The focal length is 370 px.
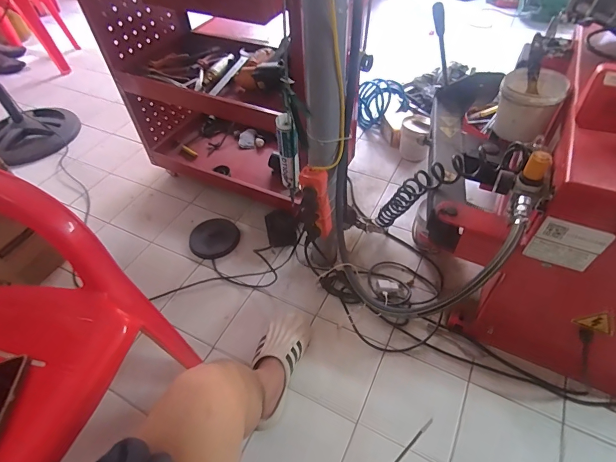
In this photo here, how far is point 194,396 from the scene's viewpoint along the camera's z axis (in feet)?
1.16

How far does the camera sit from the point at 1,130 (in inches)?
71.94

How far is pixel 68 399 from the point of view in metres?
0.52

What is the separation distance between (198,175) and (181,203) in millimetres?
137

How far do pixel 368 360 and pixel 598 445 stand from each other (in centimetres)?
51.0

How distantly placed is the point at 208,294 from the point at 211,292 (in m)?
0.01

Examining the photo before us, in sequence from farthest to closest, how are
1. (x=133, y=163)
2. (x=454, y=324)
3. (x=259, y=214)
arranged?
(x=133, y=163) → (x=259, y=214) → (x=454, y=324)

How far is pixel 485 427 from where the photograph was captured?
85.2cm

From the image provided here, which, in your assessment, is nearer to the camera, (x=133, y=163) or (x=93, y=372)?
(x=93, y=372)

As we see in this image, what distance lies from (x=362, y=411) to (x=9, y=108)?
2223 millimetres

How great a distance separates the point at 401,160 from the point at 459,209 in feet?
2.74

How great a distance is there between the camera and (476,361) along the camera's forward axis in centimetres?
93.4

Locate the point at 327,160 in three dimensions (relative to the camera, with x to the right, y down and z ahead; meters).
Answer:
(0.045, -0.158, 0.825)

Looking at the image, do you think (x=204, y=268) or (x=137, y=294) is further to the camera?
(x=204, y=268)

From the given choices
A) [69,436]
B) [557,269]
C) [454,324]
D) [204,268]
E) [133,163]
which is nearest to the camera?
[69,436]

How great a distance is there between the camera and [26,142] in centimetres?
176.9

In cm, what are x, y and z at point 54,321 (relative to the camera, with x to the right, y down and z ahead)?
(-41.2, 14.7, 59.9)

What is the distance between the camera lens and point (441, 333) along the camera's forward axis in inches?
38.46

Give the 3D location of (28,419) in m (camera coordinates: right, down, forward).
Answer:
(-0.382, 0.257, 0.504)

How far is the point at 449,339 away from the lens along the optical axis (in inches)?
38.10

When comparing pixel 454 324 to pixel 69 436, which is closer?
pixel 69 436

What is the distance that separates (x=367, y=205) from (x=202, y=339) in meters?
0.75

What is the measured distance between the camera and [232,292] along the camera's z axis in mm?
1100
